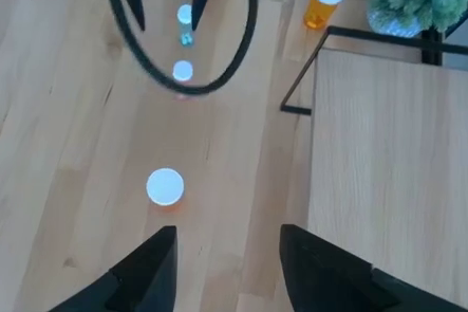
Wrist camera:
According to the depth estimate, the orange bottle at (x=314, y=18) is 0.55 metres from the camera.
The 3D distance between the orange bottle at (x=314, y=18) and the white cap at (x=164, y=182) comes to 0.37 metres.
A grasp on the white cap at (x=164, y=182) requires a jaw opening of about 0.04 metres.
